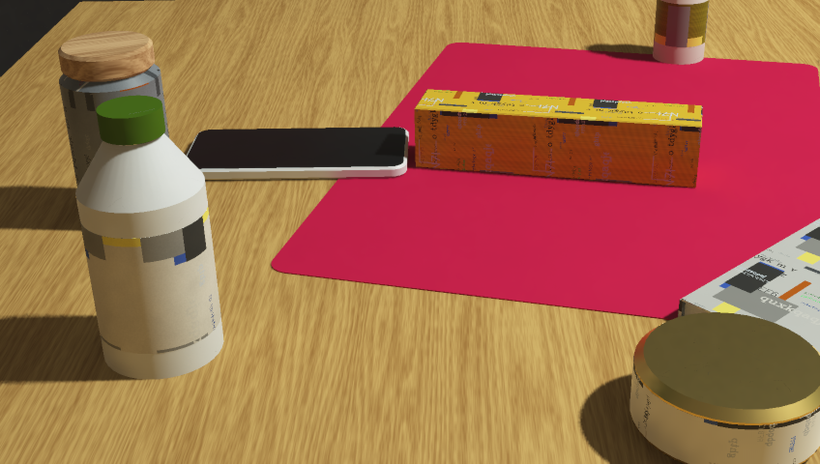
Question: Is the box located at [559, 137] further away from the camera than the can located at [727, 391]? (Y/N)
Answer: Y

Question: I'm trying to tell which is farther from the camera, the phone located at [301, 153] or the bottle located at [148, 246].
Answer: the phone

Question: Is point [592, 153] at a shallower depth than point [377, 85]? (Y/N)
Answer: Y

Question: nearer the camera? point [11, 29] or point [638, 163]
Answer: point [638, 163]

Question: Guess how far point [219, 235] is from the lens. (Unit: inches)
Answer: 27.4 inches

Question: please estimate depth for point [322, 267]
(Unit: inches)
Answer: 25.8 inches

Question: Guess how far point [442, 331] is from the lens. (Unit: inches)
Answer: 23.3 inches

